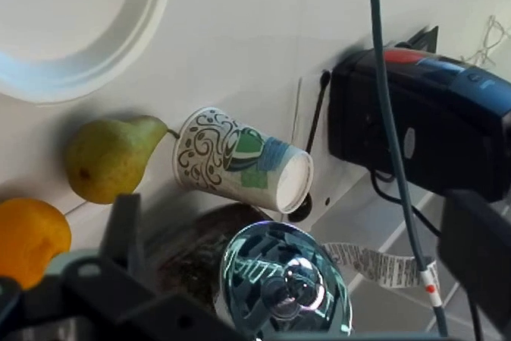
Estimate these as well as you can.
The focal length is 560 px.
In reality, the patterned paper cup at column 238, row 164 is seventy millimetres wide.
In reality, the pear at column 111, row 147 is sixty-two millimetres wide.
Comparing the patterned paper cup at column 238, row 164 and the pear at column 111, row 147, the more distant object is the patterned paper cup.
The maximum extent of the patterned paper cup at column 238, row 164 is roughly one hundred thirty-three millimetres.
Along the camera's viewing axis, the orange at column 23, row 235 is three hundred eighty-six millimetres out.
